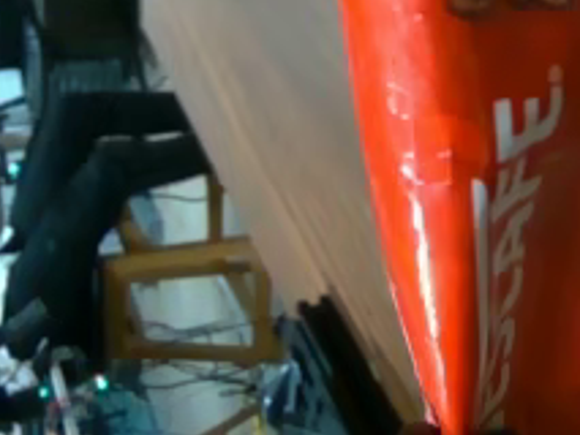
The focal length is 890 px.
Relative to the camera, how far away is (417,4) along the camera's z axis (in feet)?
0.230

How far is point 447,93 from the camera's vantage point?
72 mm

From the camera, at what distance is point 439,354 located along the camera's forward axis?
81 millimetres

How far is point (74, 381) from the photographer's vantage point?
1785mm

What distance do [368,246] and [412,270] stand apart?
37.5 cm

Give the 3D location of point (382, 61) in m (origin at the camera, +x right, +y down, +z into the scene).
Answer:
(0.008, -0.013, 0.074)

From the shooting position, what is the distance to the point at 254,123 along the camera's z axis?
0.583m

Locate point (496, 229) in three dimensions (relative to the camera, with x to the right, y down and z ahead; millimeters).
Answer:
(19, 1, 78)

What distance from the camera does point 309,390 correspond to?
494 mm

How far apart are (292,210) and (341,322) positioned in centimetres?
8.1

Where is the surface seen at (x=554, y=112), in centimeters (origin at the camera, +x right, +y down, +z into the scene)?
(2.3, -0.9, 7.5)

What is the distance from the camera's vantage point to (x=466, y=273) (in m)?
0.078

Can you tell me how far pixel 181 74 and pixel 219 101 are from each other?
0.299 ft

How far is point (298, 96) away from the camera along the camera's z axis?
0.509 m

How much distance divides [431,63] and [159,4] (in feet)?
2.327

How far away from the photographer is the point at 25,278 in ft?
6.172
